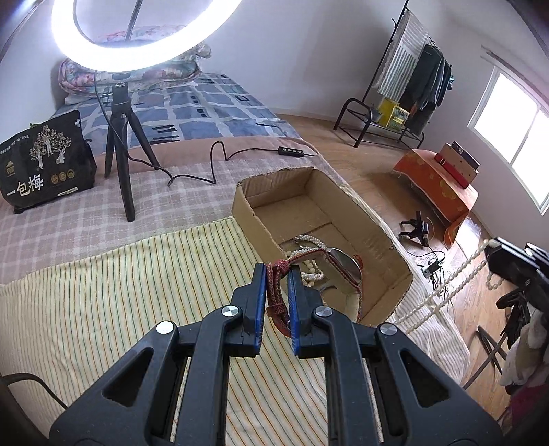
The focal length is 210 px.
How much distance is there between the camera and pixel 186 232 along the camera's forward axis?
27.5 centimetres

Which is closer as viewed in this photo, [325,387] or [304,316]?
[304,316]

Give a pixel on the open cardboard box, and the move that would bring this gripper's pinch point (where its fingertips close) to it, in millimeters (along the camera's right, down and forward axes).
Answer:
(373, 233), offset (160, -7, 186)

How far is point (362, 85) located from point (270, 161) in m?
2.039

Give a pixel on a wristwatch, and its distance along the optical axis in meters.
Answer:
[343,266], 0.114 meters

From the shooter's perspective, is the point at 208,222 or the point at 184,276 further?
the point at 208,222

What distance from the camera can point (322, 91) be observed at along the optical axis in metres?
1.683

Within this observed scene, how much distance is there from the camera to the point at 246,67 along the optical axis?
1260mm

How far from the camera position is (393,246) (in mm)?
291

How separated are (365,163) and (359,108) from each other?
2.227 ft

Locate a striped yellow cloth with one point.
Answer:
(120, 292)

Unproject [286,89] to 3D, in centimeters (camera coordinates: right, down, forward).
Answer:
(9.4, -106.7, 154.5)

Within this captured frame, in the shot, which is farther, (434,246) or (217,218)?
(434,246)

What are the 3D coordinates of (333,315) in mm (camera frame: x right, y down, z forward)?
(22, 38, 74)

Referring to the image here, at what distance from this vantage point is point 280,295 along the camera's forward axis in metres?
0.107

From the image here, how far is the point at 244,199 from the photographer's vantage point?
0.868 feet

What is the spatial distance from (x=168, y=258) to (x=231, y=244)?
8.9cm

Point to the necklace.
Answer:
(442, 285)

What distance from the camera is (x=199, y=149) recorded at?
426mm

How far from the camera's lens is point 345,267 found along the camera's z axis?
114 mm

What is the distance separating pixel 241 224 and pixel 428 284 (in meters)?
0.398
